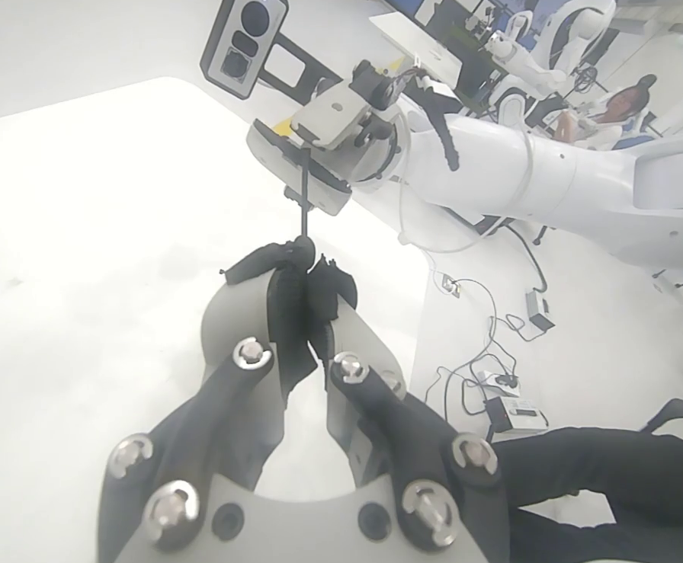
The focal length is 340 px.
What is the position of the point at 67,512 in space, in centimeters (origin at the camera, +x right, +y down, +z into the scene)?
(-19.4, 16.3, 22.2)

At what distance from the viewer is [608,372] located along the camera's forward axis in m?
2.367

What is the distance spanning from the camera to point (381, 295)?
54.8 cm

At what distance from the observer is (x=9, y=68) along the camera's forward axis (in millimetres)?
1196

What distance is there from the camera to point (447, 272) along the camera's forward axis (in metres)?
2.103

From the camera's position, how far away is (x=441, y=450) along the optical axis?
0.076m

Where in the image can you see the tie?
[303,207]

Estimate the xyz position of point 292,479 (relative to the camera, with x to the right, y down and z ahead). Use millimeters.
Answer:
(-49, 187, 320)

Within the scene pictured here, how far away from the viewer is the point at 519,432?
1.521m

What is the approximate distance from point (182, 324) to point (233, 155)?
33.4 centimetres

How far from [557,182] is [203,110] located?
1.813ft

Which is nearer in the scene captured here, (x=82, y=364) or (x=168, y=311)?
(x=82, y=364)

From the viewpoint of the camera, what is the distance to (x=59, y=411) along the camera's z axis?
0.250 m

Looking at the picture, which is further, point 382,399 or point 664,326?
point 664,326

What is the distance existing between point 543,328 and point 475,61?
6.048 ft

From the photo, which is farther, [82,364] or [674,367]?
[674,367]

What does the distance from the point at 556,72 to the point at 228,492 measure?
8.274ft

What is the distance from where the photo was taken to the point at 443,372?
1.566 metres
